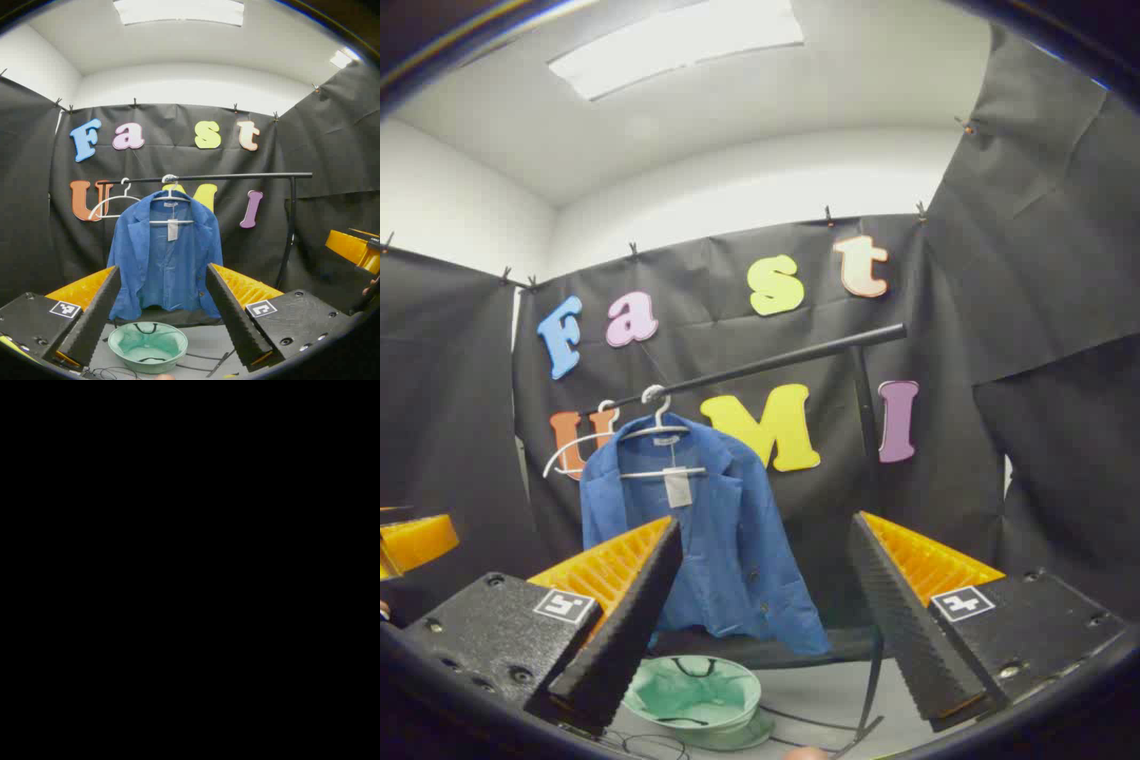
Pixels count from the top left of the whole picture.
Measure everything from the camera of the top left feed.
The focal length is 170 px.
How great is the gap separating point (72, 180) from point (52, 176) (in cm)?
17.4

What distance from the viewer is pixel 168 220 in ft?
1.950

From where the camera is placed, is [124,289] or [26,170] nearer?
[124,289]

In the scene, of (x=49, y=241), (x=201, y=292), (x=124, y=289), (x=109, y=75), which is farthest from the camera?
(x=109, y=75)

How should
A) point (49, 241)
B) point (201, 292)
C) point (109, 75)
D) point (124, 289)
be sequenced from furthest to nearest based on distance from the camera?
point (109, 75)
point (49, 241)
point (201, 292)
point (124, 289)

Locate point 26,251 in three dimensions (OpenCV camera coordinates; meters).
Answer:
(-0.961, 0.421, 0.599)

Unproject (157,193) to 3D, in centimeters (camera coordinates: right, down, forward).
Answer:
(-11.0, 1.5, 57.2)

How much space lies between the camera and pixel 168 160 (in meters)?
1.056

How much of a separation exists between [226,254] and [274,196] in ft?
1.826

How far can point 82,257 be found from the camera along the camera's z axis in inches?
36.30

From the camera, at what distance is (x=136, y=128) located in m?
1.070

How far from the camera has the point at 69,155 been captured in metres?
0.976

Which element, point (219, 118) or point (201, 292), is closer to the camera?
point (201, 292)

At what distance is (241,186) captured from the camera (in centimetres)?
105.9

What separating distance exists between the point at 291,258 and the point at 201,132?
117.1 cm

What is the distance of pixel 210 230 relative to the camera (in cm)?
55.2

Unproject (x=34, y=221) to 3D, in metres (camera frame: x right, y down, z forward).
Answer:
(-0.956, 0.218, 0.707)

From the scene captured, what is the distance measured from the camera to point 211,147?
3.539 feet

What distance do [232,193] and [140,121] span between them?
84.5 cm

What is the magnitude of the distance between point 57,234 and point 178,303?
95.7cm

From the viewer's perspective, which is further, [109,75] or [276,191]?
[109,75]

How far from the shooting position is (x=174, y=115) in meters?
1.096

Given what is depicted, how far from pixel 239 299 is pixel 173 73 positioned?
239.6cm
